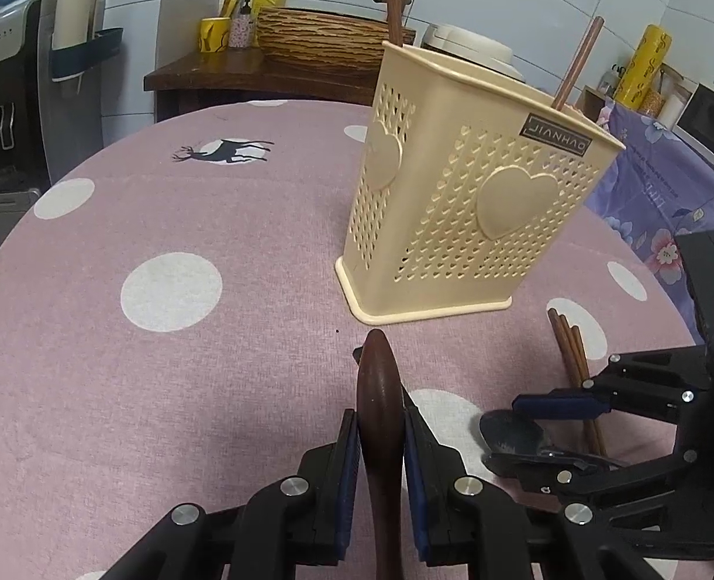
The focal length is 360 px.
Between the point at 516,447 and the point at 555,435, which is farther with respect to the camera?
the point at 555,435

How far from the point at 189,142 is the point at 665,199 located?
40.45 inches

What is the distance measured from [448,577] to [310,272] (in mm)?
200

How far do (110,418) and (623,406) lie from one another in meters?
0.269

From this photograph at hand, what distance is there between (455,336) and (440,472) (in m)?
0.159

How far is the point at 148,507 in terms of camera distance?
118 mm

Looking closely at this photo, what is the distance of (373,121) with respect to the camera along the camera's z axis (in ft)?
0.569

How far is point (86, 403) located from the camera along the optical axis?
0.142m

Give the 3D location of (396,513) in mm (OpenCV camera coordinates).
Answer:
(12, 71, 98)

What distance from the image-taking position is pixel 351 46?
617 mm

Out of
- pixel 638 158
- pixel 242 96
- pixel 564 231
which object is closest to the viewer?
pixel 564 231

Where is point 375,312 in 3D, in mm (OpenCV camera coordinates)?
(11, 14, 217)

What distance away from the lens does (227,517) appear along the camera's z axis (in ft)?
0.225

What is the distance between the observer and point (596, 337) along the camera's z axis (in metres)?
0.266

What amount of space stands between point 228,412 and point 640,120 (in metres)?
1.214

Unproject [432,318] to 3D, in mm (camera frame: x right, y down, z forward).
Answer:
(50, 19, 235)

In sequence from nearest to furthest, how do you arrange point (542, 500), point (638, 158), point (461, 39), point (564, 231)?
point (542, 500)
point (564, 231)
point (461, 39)
point (638, 158)

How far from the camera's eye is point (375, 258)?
0.191 m

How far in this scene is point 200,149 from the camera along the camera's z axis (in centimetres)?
34.1

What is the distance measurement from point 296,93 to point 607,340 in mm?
685

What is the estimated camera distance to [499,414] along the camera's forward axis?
17.9cm

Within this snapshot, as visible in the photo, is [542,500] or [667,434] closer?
[542,500]
